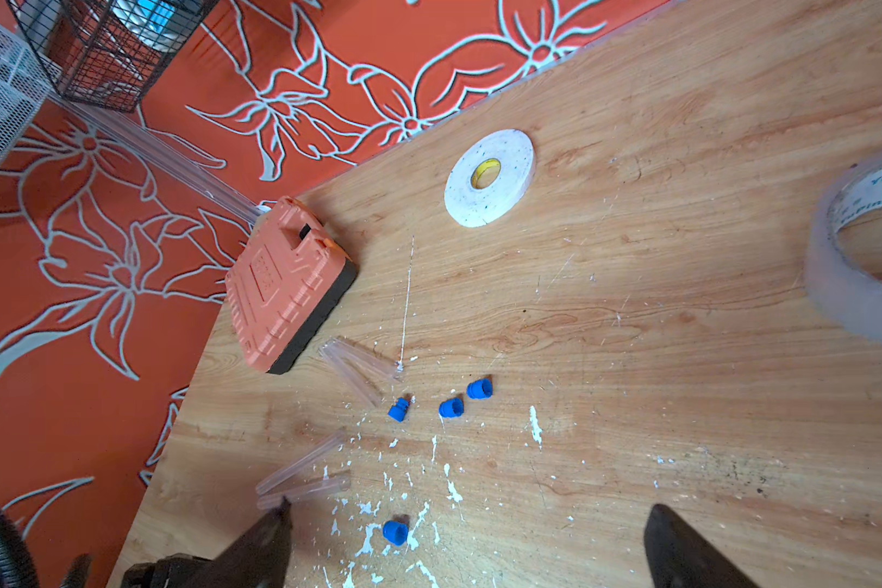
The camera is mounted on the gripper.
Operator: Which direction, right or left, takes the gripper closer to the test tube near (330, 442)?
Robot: Left
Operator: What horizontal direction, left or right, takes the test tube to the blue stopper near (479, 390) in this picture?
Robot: Right
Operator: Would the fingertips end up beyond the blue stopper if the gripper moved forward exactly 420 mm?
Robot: Yes
